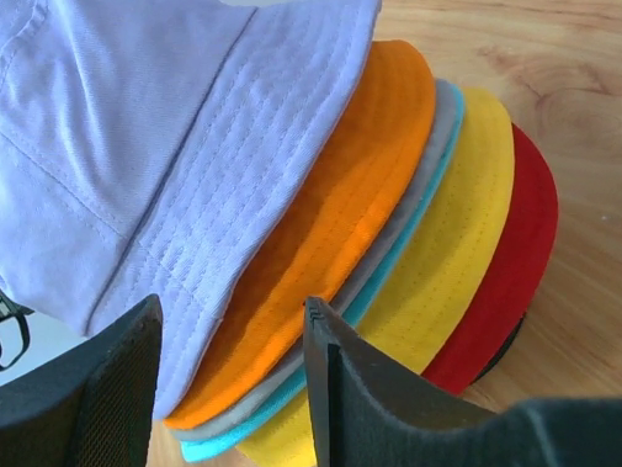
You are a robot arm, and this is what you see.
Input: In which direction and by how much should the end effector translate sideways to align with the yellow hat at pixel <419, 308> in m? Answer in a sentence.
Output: I'd say 0.06 m to the right.
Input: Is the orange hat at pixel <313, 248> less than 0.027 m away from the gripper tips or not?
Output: no
